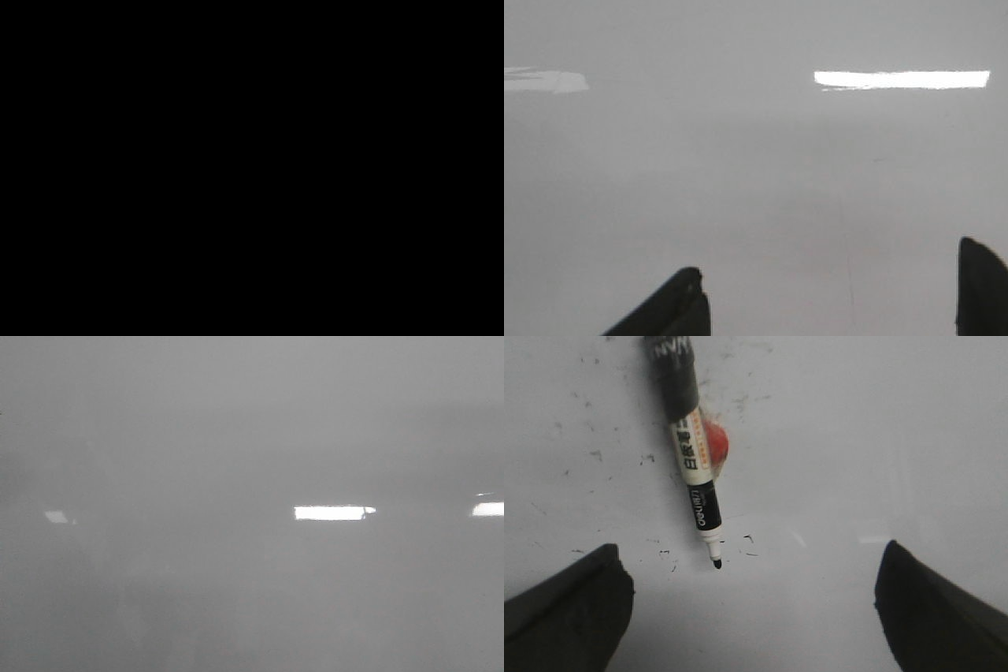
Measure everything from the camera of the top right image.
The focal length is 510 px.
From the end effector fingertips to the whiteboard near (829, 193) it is 24 cm.
